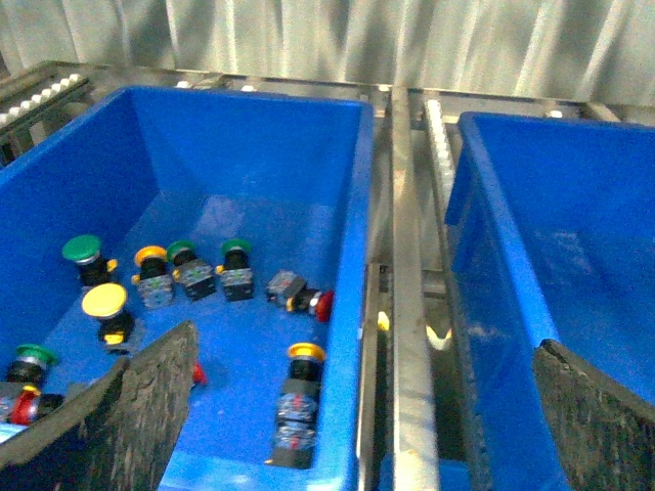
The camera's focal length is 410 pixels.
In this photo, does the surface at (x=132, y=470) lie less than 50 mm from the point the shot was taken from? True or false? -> False
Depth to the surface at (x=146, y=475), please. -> ~82 mm
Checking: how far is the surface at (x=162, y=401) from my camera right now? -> ~86 mm
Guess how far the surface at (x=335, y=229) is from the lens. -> ~611 mm
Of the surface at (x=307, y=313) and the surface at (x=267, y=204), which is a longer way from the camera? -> The surface at (x=267, y=204)
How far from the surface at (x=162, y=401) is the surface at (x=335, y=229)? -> ~531 mm
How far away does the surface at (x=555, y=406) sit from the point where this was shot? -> ~93 mm
